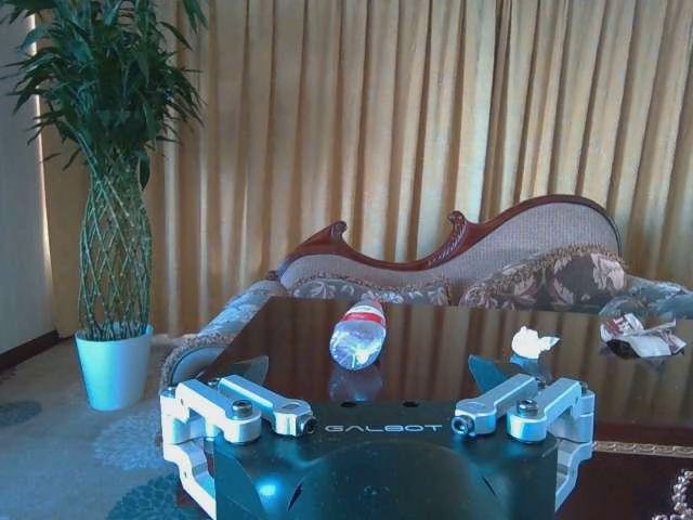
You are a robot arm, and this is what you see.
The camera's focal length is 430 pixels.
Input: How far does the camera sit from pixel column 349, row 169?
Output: 2.558m, roughly.
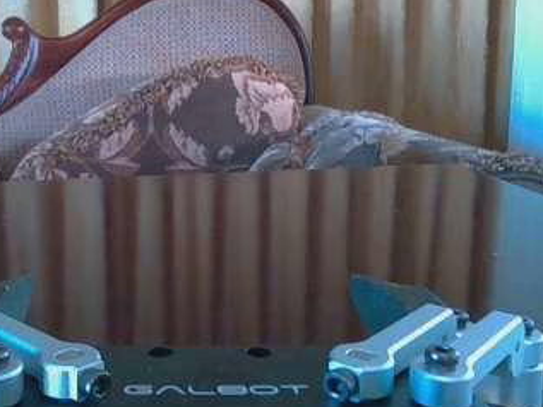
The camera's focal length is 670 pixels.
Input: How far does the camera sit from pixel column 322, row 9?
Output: 2.463m, roughly.
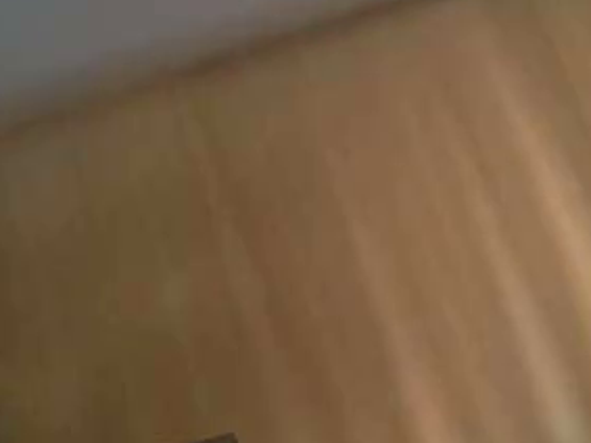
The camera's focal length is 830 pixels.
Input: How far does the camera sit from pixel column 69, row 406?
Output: 1.321m, roughly.
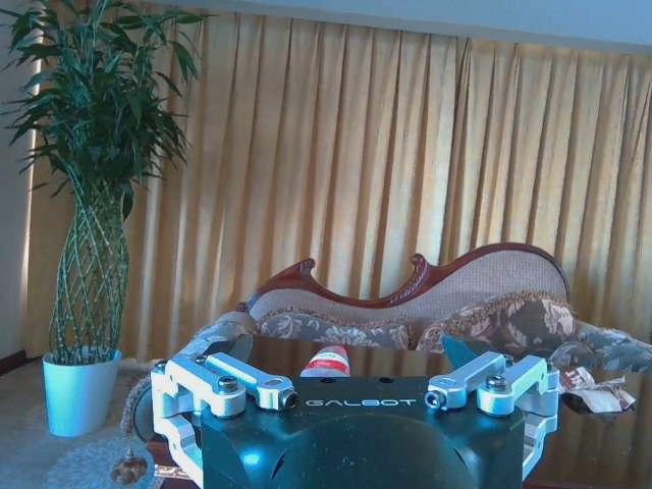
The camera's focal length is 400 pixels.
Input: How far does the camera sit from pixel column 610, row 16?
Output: 2.111m, roughly.
